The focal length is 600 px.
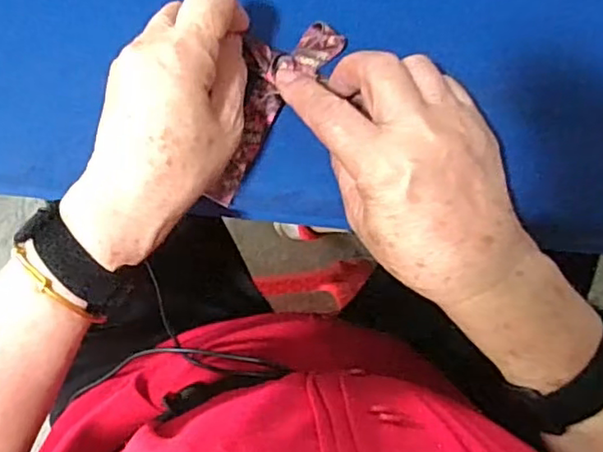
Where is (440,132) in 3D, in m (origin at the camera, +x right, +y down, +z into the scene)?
(0.068, -0.047, 0.324)

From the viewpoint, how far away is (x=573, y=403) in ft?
1.102

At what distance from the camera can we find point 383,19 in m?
0.395

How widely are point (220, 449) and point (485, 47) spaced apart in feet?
1.003

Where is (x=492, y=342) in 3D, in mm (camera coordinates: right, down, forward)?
(99, 63, 336)

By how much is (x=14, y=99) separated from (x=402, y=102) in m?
0.244

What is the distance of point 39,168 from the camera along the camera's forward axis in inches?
14.83

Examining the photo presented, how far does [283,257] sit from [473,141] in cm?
79.2

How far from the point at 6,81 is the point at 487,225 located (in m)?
0.307

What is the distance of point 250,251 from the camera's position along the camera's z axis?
109.9 cm

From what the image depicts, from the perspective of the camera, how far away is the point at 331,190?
380mm

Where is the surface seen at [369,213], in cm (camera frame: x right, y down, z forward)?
(3.4, -0.6, 33.6)

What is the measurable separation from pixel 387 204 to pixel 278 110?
0.328 ft

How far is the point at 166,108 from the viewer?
0.969 feet

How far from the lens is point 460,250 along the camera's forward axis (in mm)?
326

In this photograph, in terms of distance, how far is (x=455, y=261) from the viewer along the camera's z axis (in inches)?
12.85

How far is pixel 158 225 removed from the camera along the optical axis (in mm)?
308
